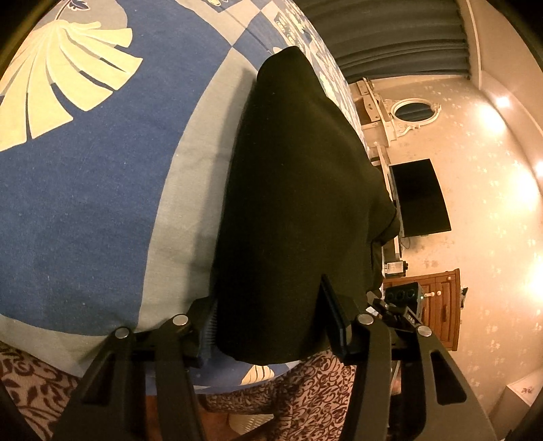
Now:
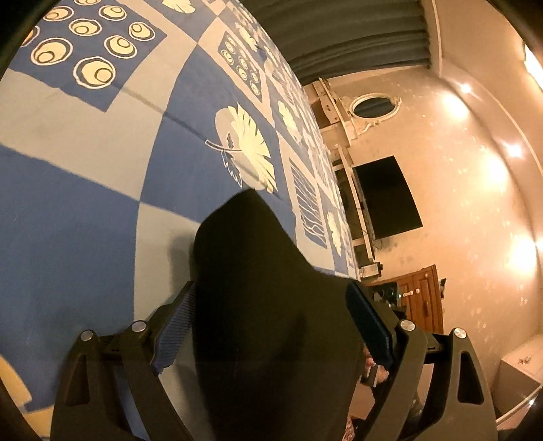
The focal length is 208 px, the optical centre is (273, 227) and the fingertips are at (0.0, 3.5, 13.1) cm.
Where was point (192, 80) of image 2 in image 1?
[258, 26]
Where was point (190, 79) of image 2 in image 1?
[257, 25]
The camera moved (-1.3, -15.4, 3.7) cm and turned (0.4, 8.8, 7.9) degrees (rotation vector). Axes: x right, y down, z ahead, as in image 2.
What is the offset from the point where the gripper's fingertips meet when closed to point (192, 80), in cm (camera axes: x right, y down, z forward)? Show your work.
In image 1: (258, 26)
Lens distortion: too large to triangulate
Depth ~ 16.7 cm
Right of the camera ~ -8.5 cm
Down from the camera ~ -15.6 cm
From the fingertips = (right, down, depth) - fingertips = (-8.5, -15.6, 16.7) - (0.0, 3.5, 13.1) = (-8.5, -19.1, 3.6) cm
Between the fingers? no
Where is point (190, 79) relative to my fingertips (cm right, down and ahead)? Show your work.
In image 1: (257, 25)
Lens distortion: too large to triangulate
Depth ~ 16.2 cm
Right of the camera ~ -8.6 cm
Down from the camera ~ -15.3 cm
From the fingertips = (right, down, depth) - fingertips = (-8.6, -15.3, 16.2) - (0.0, 3.5, 13.1) = (-8.6, -18.8, 3.1) cm
Between the fingers? no
